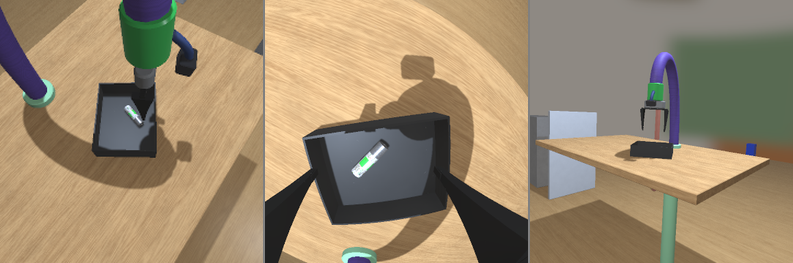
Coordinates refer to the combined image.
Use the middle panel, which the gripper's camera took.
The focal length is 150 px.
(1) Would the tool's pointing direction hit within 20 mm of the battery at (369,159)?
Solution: nope
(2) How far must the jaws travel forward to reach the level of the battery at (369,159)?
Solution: 0.099 m
